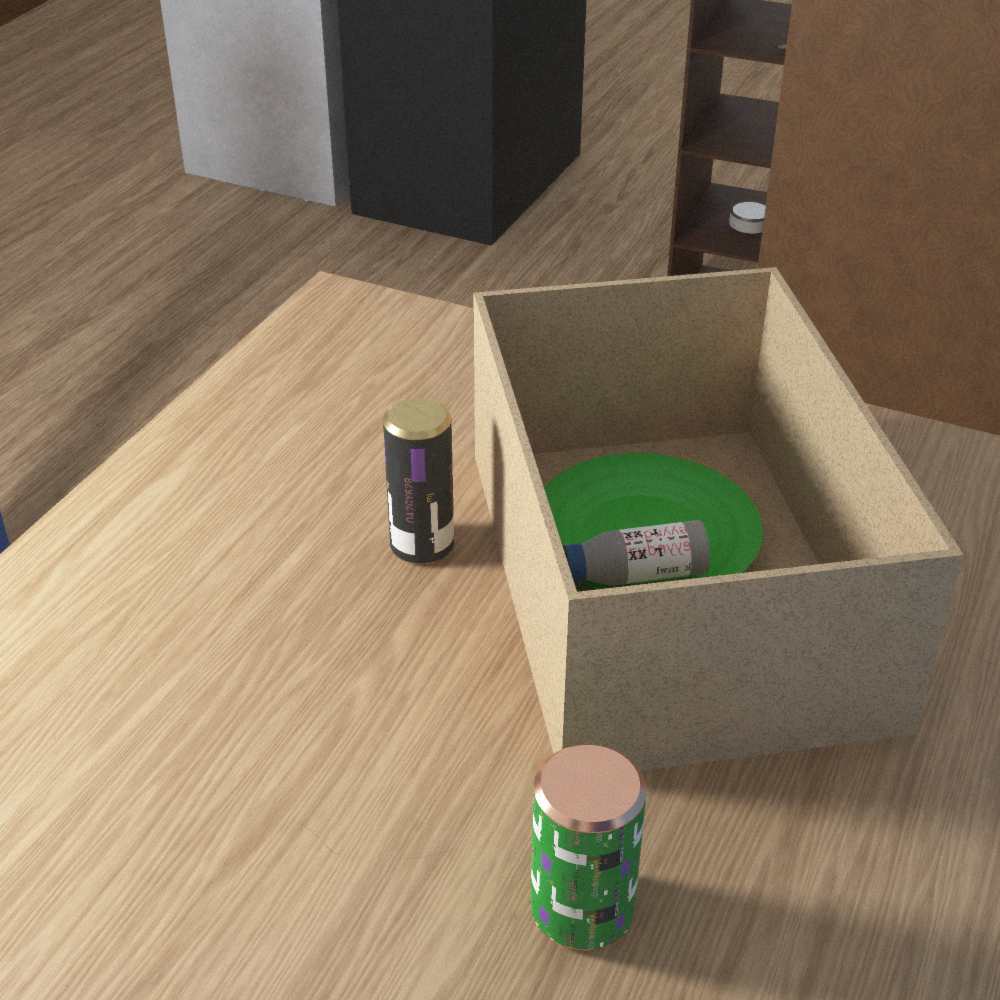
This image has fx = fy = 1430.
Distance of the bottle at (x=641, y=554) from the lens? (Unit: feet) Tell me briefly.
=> About 4 feet.
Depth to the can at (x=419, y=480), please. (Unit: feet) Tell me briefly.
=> About 4 feet.
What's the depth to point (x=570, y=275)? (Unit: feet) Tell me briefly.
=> 11 feet from the camera.
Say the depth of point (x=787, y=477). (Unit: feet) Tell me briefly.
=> Looks like 4 feet.
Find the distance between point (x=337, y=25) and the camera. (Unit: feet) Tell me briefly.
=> Its depth is about 11 feet.
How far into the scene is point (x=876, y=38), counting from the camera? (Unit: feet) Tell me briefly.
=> That's 7 feet.
